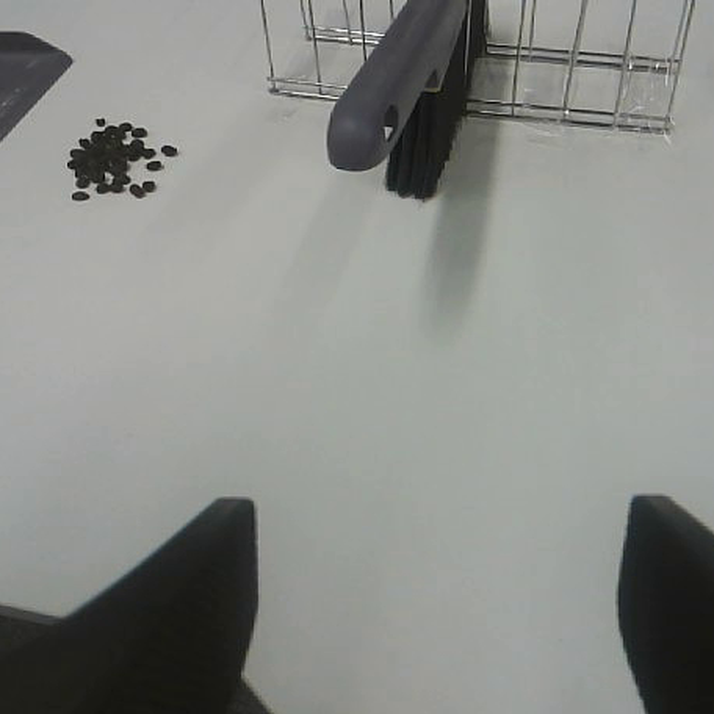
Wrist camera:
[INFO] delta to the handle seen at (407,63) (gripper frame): Left 8 mm / up 65 mm / forward 311 mm
